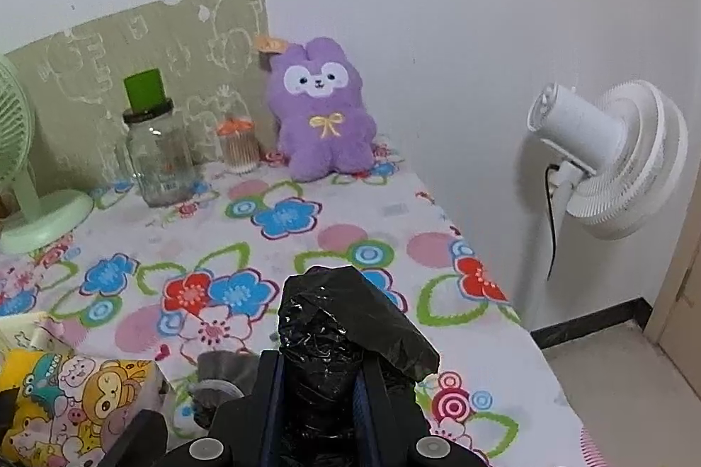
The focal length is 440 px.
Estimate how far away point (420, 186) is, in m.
0.54
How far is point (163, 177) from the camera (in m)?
0.56
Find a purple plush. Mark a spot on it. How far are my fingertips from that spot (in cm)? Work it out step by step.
Where the fingertips would meet: pixel (319, 375), depth: about 12.9 cm
Purple plush: pixel (328, 129), depth: about 56.5 cm
Forward = object depth - fingertip depth = 56.5 - 12.9 = 43.6 cm
Right of the fingertips: about 1.7 cm
Down from the fingertips: about -20.4 cm
Total distance = sqrt(forward^2 + right^2 + down^2) = sqrt(43.6^2 + 1.7^2 + (-20.4)^2) = 48.2 cm
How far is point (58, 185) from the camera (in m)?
0.69
